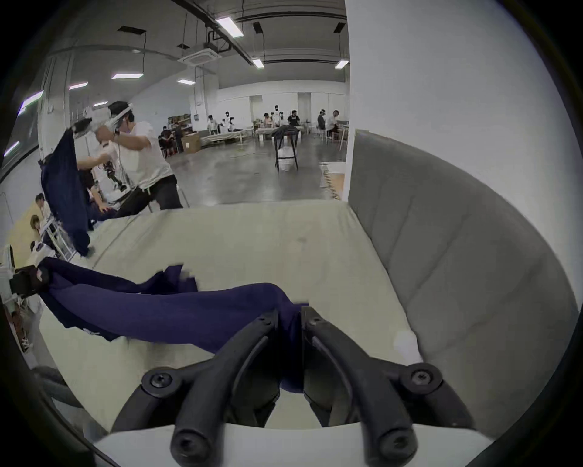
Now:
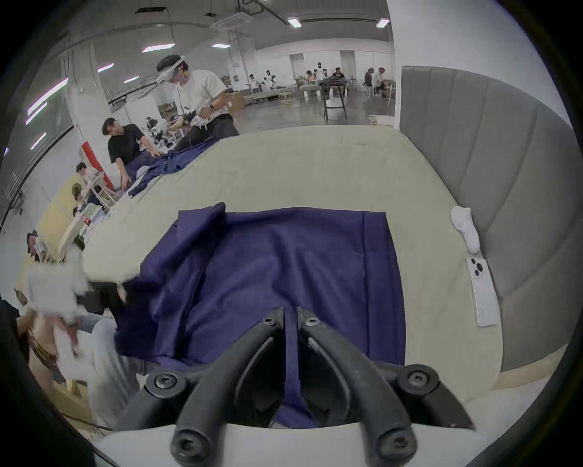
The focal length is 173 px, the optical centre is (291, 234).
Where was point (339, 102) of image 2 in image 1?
[291, 152]
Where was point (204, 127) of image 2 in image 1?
[147, 190]
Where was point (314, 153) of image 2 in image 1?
[247, 259]
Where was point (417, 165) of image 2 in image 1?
[362, 267]
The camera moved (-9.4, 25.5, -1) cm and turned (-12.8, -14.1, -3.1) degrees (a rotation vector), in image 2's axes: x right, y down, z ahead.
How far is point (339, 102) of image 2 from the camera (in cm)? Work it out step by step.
Same point in image 1: (291, 152)
Lens distortion: too large to triangulate
Depth ≈ 224.2 cm
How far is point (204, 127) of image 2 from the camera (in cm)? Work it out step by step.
Same point in image 1: (147, 190)
Lens distortion: too large to triangulate
Depth ≈ 115.0 cm
